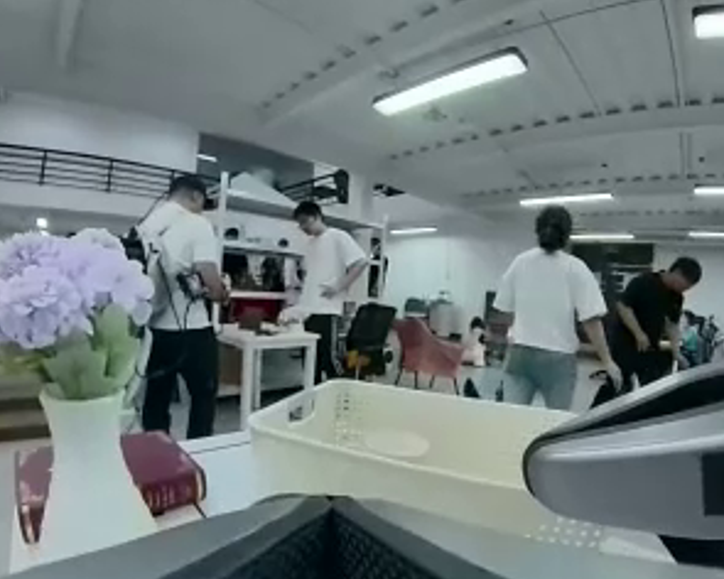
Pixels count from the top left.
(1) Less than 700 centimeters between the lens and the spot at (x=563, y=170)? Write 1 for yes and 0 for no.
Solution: 1
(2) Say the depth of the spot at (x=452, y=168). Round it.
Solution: 455 centimeters
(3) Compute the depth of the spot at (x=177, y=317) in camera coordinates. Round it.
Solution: 162 centimeters
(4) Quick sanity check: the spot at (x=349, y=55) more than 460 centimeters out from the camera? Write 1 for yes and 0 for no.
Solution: 0
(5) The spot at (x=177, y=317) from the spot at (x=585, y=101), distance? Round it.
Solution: 353 centimeters
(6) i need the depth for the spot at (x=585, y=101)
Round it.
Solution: 285 centimeters
